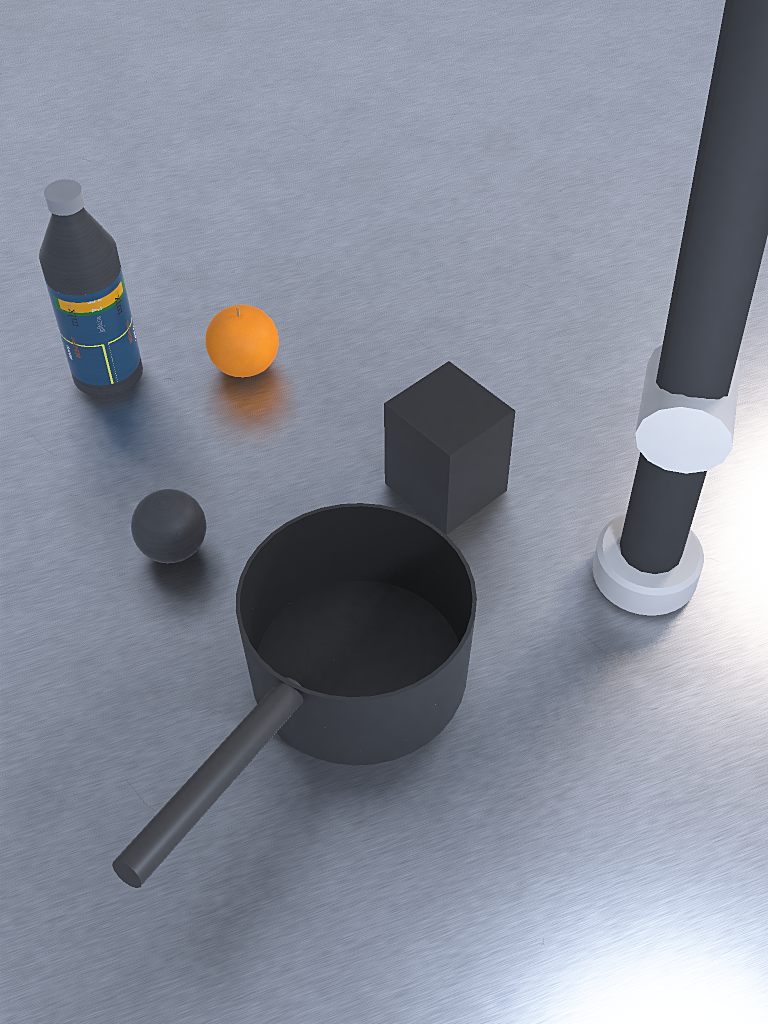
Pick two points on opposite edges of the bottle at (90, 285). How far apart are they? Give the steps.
Real span ≈ 6.3 cm
Opposite edges: (50, 296), (123, 278)
Apparent span = sqrt((123 - 50)^2 + (296 - 278)^2) = 75 px
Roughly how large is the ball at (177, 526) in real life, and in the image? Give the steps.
Real span ≈ 5.8 cm
Opposite edges: (131, 526), (205, 526)
Apparent span = 205 - 131 = 74 px
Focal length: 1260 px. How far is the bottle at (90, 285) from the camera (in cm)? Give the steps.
Depth = focal length * real span / apparent span = 1260 * 6.3 / 75 = 105.8 cm
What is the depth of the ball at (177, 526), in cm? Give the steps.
Depth = focal length * real span / apparent span = 1260 * 5.8 / 74 = 98.8 cm
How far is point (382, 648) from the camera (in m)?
0.97
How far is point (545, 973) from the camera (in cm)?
81.4
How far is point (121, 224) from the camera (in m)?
1.30
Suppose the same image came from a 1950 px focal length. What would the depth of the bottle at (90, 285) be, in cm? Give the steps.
Depth = focal length * real span / apparent span = 1950 * 6.3 / 75 = 163.8 cm
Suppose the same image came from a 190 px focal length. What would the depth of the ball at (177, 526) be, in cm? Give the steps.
Depth = focal length * real span / apparent span = 190 * 5.8 / 74 = 14.9 cm
